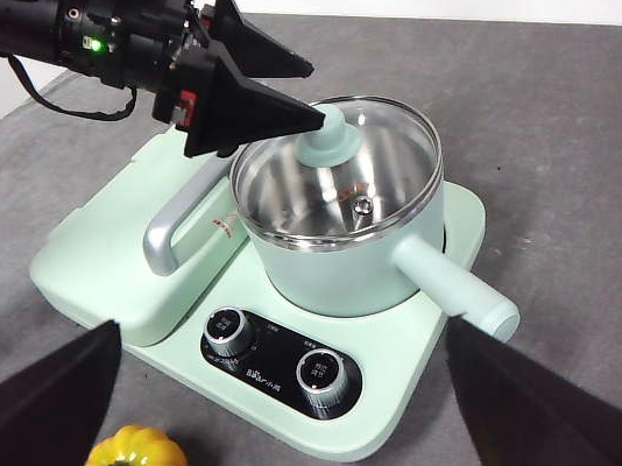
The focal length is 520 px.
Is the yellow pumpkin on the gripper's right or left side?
left
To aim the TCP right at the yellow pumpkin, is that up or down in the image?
down
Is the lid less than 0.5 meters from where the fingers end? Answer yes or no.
yes
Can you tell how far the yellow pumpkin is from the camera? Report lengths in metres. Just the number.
0.363
